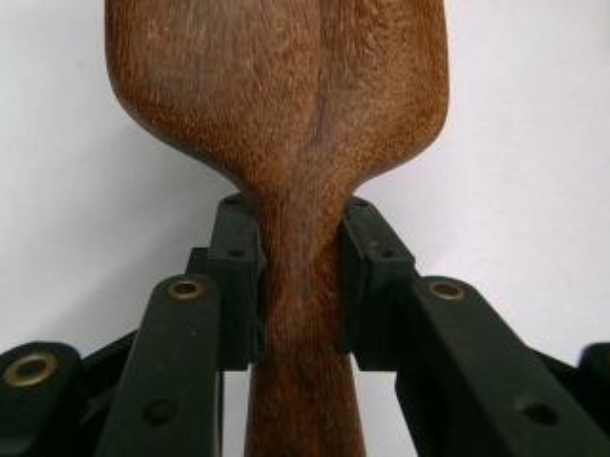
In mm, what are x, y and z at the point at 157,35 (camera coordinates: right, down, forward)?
(-28, -37, 77)

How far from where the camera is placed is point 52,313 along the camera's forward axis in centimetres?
13.0

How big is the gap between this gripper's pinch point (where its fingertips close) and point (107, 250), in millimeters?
77

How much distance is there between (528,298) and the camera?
186mm

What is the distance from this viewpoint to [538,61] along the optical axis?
9.93 inches

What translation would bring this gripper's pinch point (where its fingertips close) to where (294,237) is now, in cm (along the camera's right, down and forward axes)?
(-0.2, 0.0, -3.0)

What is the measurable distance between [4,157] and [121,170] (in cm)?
4.2

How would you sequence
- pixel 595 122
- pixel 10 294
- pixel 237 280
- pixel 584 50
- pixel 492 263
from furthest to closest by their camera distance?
1. pixel 584 50
2. pixel 595 122
3. pixel 492 263
4. pixel 10 294
5. pixel 237 280

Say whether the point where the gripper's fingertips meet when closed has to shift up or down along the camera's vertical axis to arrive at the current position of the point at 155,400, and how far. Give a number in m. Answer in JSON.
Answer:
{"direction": "down", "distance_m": 0.019}

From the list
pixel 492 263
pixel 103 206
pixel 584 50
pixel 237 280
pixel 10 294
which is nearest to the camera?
pixel 237 280

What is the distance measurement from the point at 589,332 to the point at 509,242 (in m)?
0.049

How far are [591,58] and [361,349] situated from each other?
0.918ft

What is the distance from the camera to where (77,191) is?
0.148 meters

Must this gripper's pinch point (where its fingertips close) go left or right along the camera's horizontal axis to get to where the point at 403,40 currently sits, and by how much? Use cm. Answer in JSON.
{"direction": "right", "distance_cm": 2.0}

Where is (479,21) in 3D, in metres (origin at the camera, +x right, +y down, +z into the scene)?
(0.102, -0.122, 0.253)

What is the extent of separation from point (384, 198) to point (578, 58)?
17.7 cm

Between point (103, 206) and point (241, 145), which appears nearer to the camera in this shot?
point (241, 145)

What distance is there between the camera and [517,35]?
257 mm

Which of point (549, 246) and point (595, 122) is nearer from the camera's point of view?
point (549, 246)

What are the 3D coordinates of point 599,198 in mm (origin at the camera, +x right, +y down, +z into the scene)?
(147, -15, 221)

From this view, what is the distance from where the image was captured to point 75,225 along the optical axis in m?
0.143

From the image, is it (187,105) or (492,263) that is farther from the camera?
(492,263)

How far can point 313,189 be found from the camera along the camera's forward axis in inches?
3.25

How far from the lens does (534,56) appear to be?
9.99 inches

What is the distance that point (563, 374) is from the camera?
0.066 metres

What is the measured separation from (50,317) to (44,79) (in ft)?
0.328

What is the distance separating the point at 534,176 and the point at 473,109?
0.045 metres
